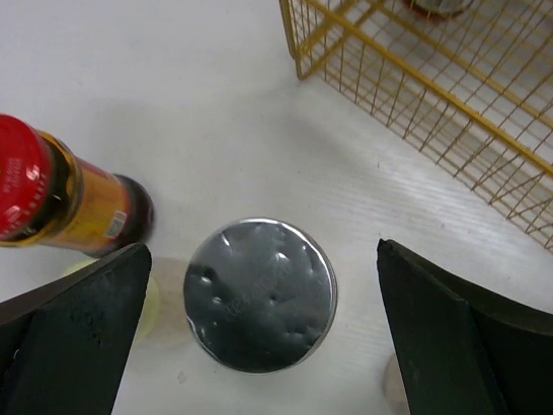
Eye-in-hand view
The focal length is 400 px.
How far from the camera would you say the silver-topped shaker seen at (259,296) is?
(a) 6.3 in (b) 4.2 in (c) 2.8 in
a
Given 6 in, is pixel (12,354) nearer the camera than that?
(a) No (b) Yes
b
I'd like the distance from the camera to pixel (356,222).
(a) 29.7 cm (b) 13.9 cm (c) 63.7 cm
a
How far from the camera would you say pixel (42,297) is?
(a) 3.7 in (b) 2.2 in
a
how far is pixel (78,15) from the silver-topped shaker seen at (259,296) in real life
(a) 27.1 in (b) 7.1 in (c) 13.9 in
c
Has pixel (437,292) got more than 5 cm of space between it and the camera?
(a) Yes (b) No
a
